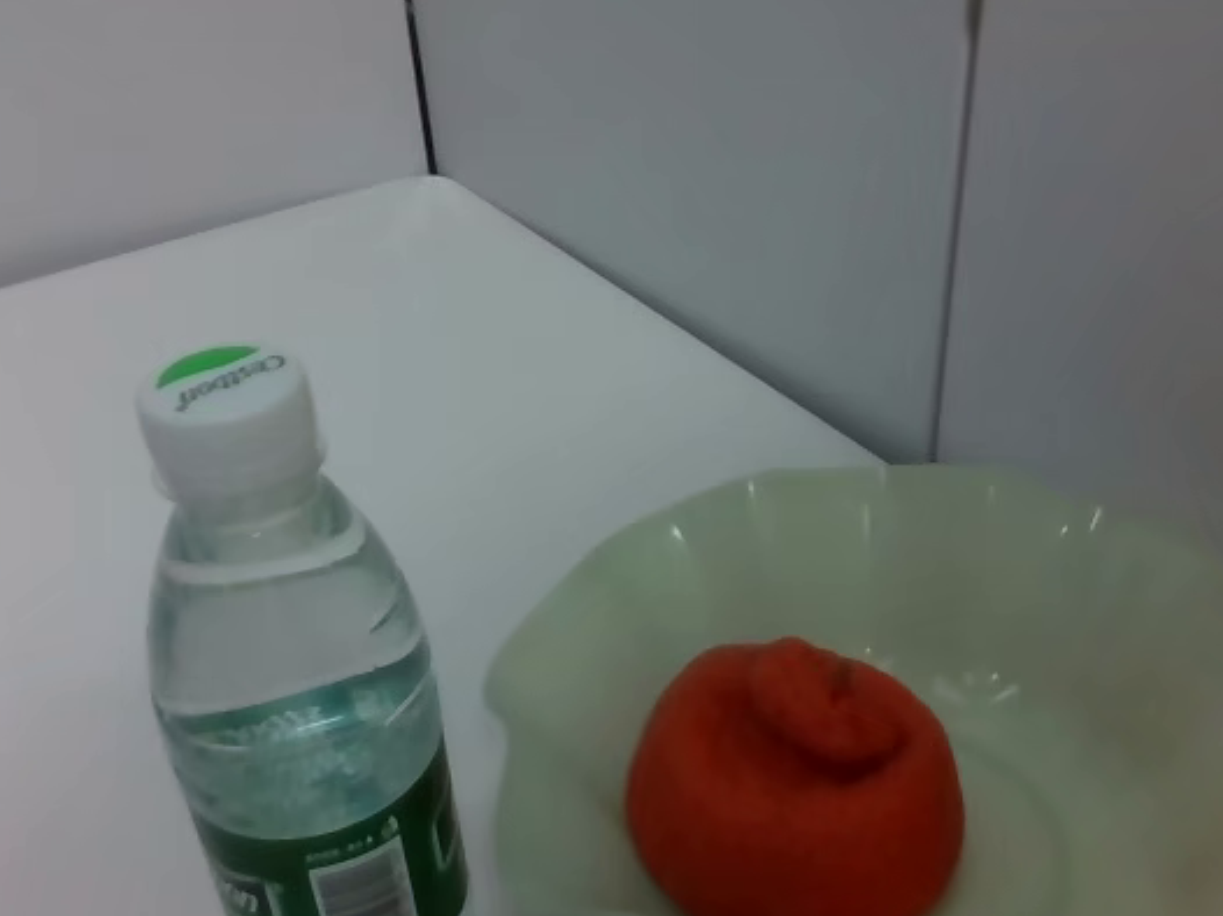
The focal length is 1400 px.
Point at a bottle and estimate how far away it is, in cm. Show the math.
Position in the image: (294, 680)
Endpoints: (166, 739), (429, 652)
Apparent span = √((429 − 166)² + (739 − 652)²) = 277 px
Actual span ≈ 5.8 cm
Depth = focal length × actual span ÷ apparent span = 1400 × 5.8 ÷ 277 = 29.3 cm
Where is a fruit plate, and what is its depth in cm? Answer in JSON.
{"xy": [1140, 719], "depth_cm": 40.4}
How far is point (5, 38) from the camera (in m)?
0.70
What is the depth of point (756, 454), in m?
0.57
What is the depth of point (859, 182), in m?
0.52
